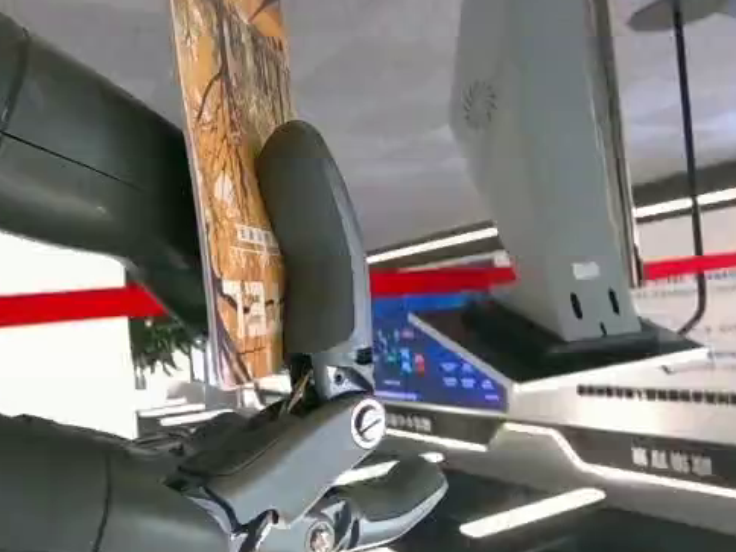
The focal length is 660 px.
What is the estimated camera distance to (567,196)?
126.8cm

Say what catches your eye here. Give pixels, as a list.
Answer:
- card [233, 136]

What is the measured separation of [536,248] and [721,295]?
464.8cm

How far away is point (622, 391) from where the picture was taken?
5939 millimetres

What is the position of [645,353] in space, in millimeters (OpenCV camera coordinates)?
(508, 145, 1260)

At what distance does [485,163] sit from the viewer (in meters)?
1.349

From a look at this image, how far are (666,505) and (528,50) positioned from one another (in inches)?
212.25

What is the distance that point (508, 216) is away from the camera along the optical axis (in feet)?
4.274

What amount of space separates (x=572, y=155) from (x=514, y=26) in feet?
0.867

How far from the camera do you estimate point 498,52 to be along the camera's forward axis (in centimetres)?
131.3

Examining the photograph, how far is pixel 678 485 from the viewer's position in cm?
555.4

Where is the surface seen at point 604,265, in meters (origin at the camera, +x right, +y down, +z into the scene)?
(0.437, -0.018, 1.277)

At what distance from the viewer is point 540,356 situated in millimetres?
1164

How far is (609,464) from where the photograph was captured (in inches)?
239.47

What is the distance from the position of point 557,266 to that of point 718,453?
4918mm
